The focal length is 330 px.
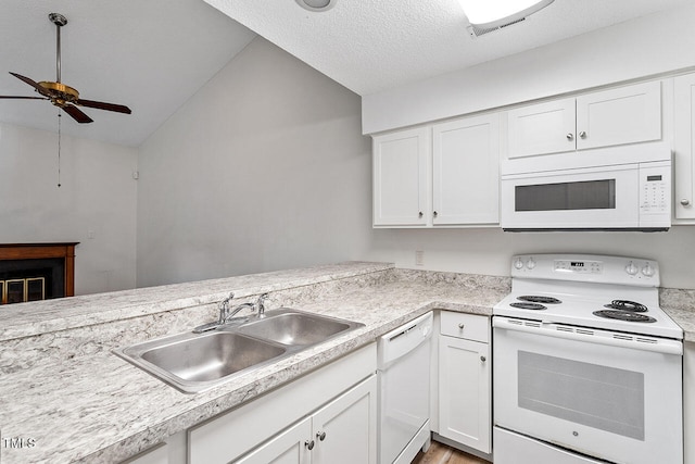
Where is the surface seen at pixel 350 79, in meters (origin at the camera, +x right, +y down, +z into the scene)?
(0.02, -1.08, 2.31)

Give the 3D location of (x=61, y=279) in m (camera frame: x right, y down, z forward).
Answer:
(-4.17, 0.70, 4.76)

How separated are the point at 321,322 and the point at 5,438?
3.56 feet

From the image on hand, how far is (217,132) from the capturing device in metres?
4.52

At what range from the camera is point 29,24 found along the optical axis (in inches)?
127

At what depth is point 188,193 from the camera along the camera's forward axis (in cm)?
488

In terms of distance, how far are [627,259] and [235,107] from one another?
431cm

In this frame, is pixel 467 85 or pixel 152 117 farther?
pixel 152 117

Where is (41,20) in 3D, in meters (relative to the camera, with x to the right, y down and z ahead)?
(-3.02, -2.09, 3.23)

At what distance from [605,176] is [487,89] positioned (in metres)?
0.84

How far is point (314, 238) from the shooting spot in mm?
3336

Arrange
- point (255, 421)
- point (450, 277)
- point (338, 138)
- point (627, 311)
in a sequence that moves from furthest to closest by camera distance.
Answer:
point (338, 138), point (450, 277), point (627, 311), point (255, 421)

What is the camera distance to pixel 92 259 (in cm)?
522

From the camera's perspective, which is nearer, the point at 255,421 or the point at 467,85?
the point at 255,421

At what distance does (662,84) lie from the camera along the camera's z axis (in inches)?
63.6

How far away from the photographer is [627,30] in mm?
1676

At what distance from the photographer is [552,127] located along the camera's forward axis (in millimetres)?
1867

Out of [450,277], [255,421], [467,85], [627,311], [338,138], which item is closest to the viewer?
[255,421]

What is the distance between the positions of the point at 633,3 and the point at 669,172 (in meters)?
0.82

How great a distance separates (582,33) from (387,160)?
1329 mm

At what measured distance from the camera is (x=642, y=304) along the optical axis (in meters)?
1.79

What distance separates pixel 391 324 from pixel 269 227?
2529mm

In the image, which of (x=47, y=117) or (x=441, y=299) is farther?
(x=47, y=117)
